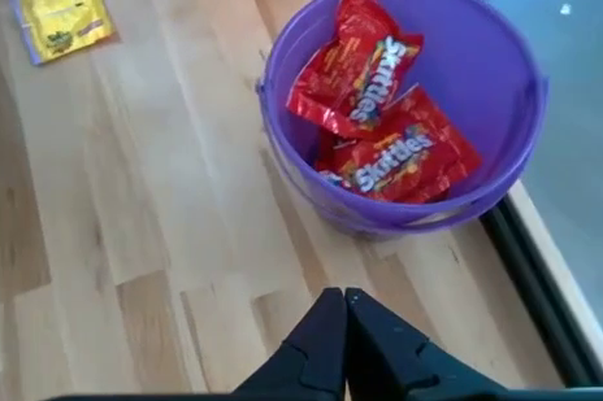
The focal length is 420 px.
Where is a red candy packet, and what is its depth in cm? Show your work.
Pixel: (347, 83)
Endpoints: (321, 49), (395, 92)
Apparent size = sqrt((395 - 321)**2 + (92 - 49)**2) = 86 px
Real size ~ 5.4 cm
Depth = focal length * real size / apparent size = 420 * 5.4 / 86 = 26.4 cm
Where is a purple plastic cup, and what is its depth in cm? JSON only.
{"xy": [474, 70], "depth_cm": 25.8}
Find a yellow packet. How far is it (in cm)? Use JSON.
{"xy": [64, 25], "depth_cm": 37.0}
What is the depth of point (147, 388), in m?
0.29
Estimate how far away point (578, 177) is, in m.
1.25
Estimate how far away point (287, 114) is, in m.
0.26
